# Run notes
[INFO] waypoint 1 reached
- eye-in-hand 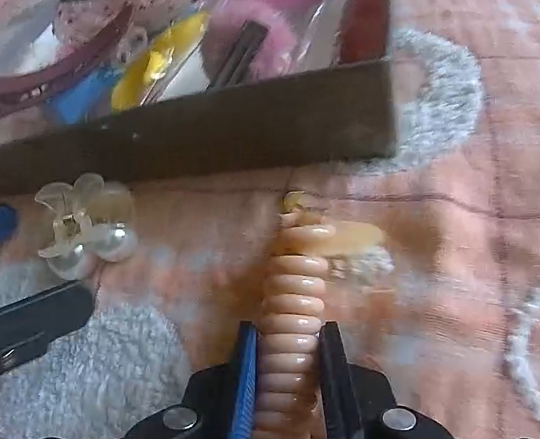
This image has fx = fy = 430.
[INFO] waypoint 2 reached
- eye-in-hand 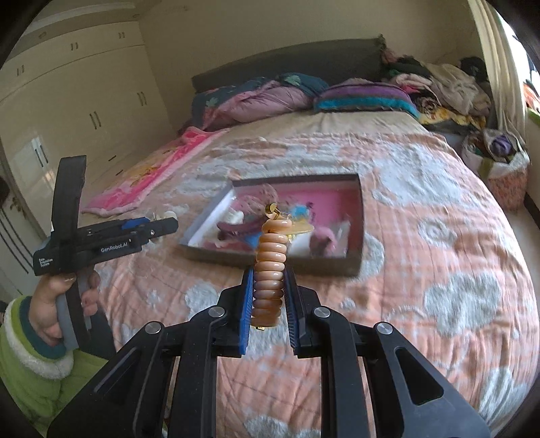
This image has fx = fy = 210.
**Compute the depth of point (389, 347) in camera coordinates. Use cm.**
approximately 4.9 cm

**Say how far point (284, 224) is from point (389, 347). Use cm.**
approximately 9.7 cm

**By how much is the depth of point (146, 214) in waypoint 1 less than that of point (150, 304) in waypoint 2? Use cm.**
12.5 cm

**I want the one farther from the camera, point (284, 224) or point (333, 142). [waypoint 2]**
point (333, 142)

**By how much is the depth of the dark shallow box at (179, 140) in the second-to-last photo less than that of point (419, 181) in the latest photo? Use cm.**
21.7 cm

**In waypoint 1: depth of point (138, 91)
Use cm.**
approximately 19.7 cm

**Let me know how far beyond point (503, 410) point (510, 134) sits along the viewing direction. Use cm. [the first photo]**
approximately 4.5 cm

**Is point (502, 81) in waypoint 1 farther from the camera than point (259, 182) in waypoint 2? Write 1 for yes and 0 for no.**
0

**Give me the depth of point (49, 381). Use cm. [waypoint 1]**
approximately 14.8 cm

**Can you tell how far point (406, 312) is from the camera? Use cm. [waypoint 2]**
approximately 19.4 cm

